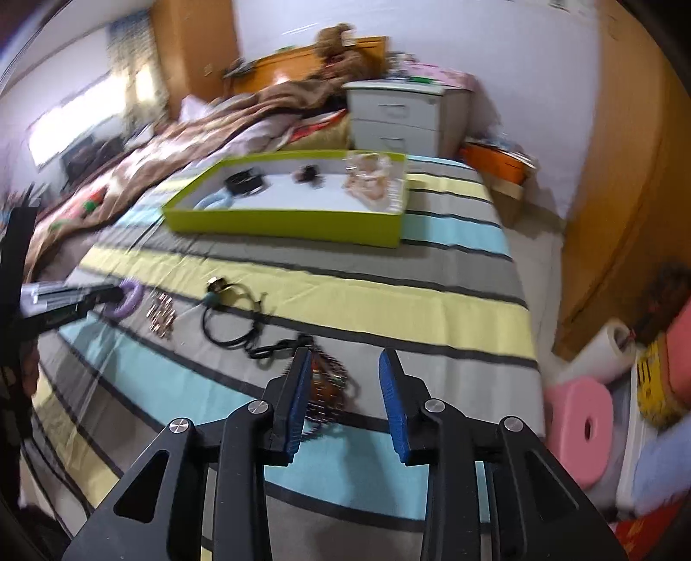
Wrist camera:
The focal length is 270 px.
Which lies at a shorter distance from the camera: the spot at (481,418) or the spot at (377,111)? The spot at (481,418), by the look of it.
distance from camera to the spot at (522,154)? 35.8 inches or so.
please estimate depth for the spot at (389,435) About 4.9 inches.
